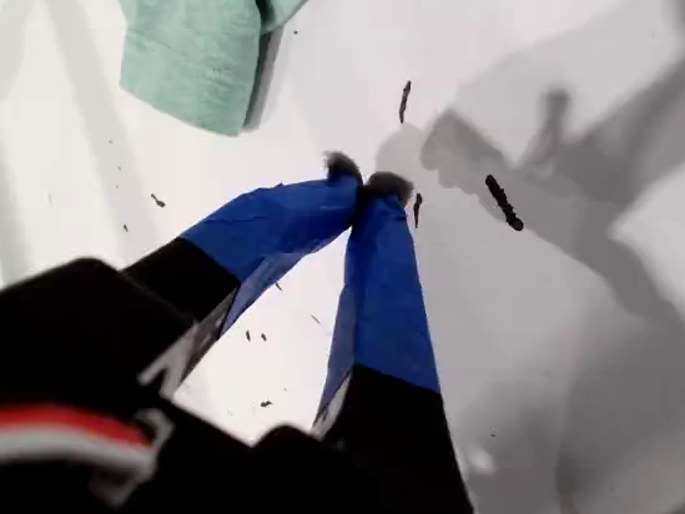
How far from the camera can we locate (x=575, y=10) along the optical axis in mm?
130

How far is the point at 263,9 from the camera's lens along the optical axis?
189 mm

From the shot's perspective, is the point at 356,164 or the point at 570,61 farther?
the point at 356,164

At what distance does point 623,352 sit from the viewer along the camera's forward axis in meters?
0.14

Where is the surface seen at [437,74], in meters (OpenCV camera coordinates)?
(0.024, -0.047, 0.155)

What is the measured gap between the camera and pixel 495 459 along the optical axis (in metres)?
0.17

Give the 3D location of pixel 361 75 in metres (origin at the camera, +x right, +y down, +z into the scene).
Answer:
(0.005, -0.052, 0.173)

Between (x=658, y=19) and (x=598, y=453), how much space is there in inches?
4.01

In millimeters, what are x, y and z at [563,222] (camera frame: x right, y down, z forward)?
(52, -8, 143)

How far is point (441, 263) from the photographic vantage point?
6.70 inches

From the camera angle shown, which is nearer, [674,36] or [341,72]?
[674,36]

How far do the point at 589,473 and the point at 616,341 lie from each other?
3.8 centimetres

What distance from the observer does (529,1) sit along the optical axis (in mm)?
135

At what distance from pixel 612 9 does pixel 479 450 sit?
0.12m

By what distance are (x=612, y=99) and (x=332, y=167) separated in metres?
0.09

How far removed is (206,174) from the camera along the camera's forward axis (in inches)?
9.39

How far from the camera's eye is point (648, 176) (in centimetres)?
12.8

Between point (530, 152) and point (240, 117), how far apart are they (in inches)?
4.10

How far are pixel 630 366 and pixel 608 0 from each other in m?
0.08

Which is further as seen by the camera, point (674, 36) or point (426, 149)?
point (426, 149)

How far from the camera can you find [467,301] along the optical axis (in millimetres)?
168
